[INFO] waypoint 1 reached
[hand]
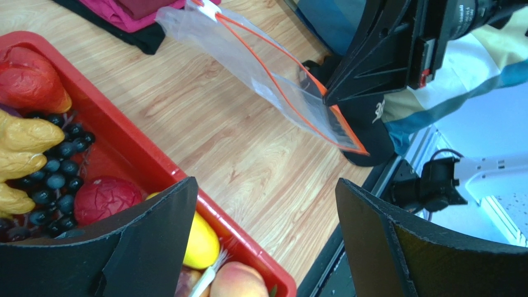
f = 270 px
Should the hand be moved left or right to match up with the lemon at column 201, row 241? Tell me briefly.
The lemon at column 201, row 241? left.
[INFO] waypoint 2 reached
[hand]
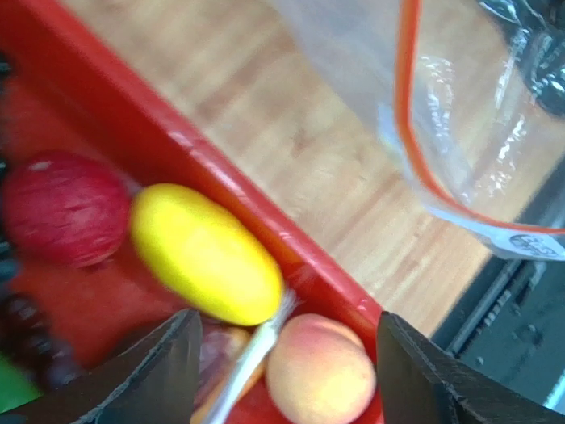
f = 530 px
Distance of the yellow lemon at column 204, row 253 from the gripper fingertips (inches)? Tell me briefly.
7 in in a straight line.
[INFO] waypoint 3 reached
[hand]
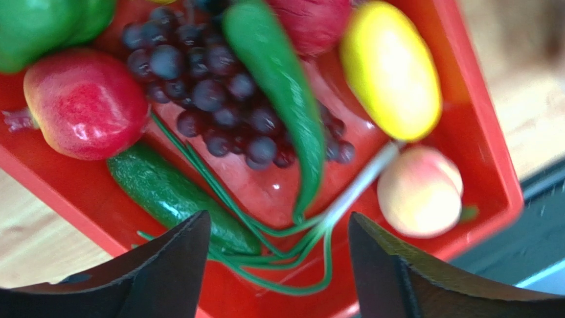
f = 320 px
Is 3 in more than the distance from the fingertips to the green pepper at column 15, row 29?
no
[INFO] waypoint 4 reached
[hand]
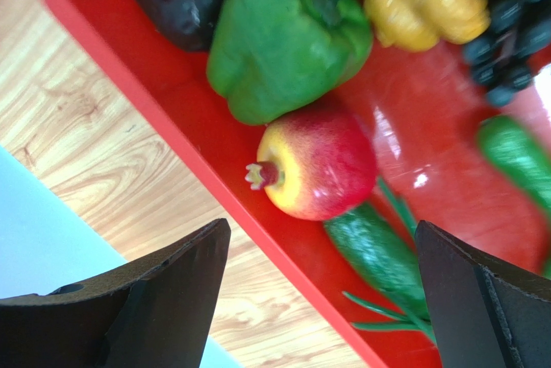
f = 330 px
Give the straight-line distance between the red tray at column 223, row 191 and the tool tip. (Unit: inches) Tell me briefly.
Around 3 in, I'd say.
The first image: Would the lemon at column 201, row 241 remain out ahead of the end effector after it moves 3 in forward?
no
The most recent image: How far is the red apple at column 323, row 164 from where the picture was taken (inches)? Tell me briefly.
Approximately 7 in.
